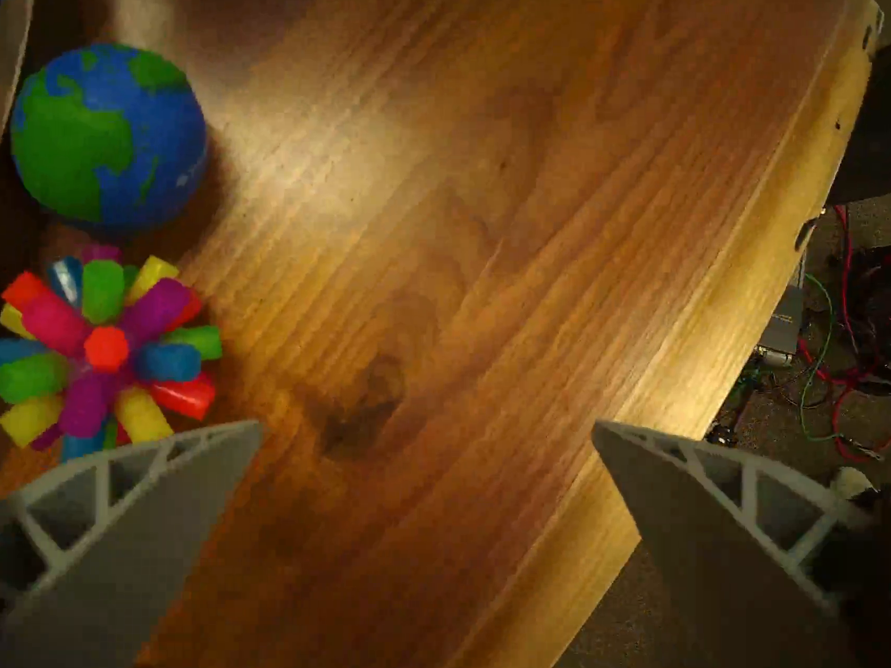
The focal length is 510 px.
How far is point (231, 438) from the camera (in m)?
0.097
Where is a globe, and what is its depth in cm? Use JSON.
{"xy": [107, 120], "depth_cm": 13.7}
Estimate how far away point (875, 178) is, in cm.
36.1
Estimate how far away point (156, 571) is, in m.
0.076
